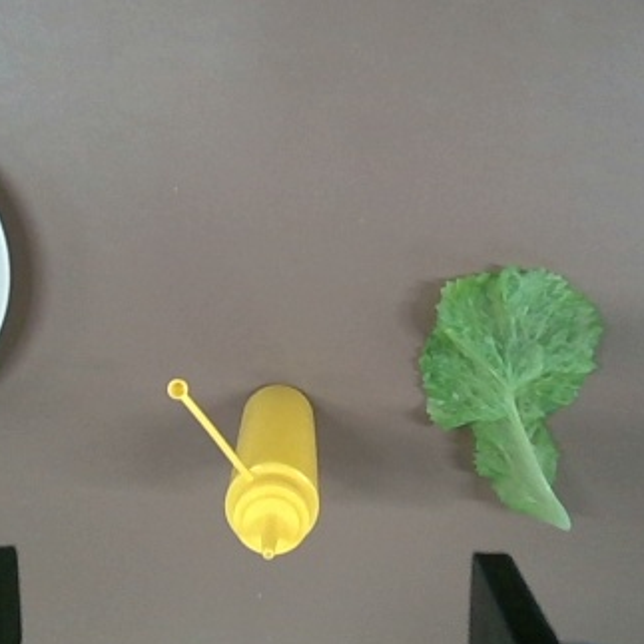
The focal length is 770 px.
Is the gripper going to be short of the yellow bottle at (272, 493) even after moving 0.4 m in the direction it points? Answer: No.
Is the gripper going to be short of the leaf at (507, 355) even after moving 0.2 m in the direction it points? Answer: Yes.
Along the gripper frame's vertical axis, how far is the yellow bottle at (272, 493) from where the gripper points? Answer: In the gripper frame, the vertical correction needed to align with the yellow bottle at (272, 493) is 0.066 m down.
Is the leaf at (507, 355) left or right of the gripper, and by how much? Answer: Roughly 0.145 m to the right for the leaf at (507, 355).
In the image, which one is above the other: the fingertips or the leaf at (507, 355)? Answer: In the image, the leaf at (507, 355) is above the fingertips.
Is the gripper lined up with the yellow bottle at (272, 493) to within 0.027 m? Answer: No.
